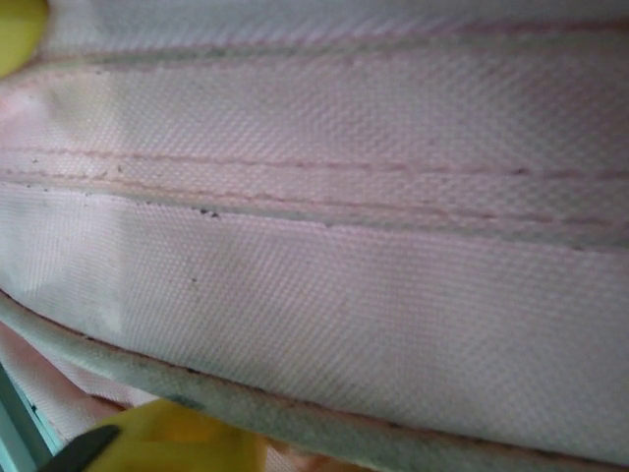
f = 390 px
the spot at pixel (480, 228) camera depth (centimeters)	5.9
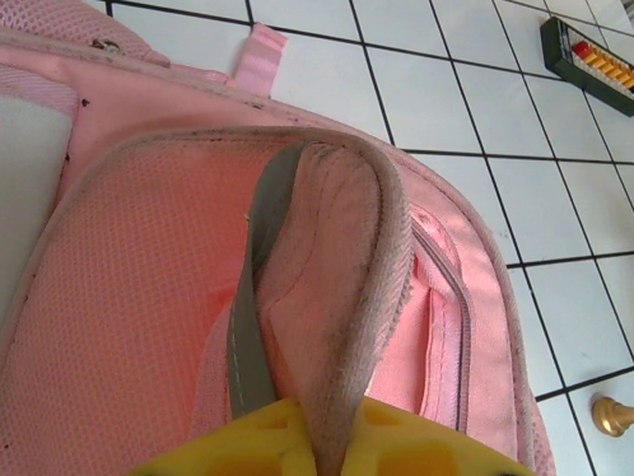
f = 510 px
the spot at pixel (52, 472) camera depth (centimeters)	16.3
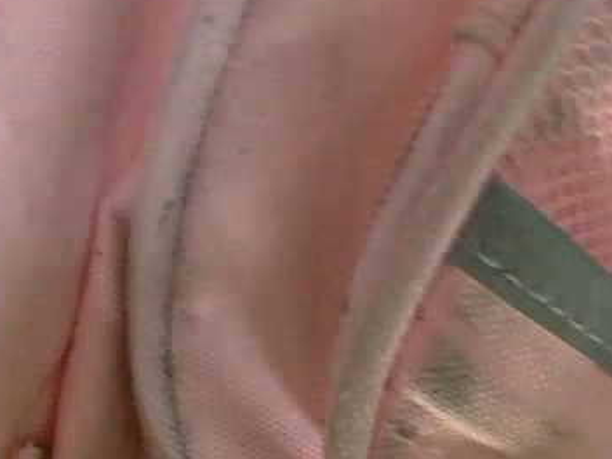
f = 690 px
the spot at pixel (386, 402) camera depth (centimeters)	8.2
